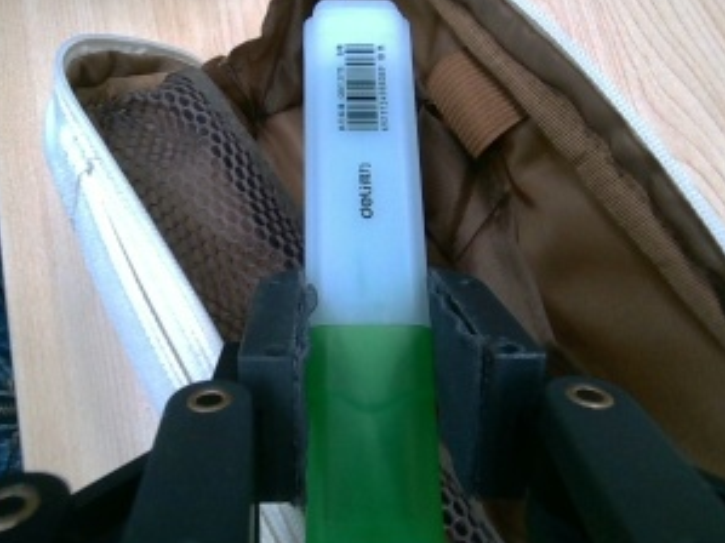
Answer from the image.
- highlighter in frame: Yes.
- camera range to the spot at (x=47, y=311): 19.9 cm.
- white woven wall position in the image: Not in frame.
